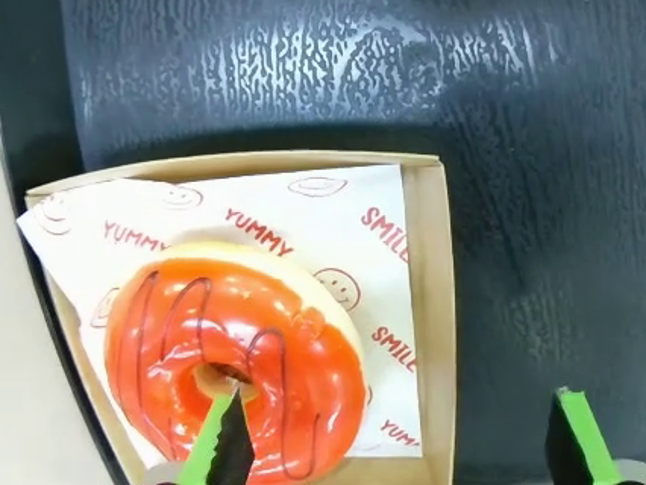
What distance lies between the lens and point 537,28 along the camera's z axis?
147mm

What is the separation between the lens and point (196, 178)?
165mm

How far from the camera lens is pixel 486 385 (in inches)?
7.76

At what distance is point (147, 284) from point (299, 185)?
0.056 m

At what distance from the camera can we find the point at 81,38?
0.568ft

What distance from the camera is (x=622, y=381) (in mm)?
187

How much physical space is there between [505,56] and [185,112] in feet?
0.341

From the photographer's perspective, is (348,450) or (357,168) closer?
(357,168)

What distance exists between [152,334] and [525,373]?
5.25 inches

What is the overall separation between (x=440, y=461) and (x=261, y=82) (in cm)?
14.4

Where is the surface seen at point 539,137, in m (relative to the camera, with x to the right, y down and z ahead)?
(0.066, -0.033, 0.159)

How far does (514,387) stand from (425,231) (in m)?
0.083

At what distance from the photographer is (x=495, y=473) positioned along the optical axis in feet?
0.701

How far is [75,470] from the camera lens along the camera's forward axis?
0.907ft

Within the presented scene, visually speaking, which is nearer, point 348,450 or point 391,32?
point 391,32

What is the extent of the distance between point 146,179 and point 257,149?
3.8cm

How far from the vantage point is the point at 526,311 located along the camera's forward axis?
0.598 feet

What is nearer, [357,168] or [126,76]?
[357,168]

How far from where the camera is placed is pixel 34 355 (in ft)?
0.805

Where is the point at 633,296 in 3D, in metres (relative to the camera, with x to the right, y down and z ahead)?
(0.110, 0.019, 0.173)

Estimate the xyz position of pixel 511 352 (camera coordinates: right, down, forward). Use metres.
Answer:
(0.068, 0.040, 0.190)
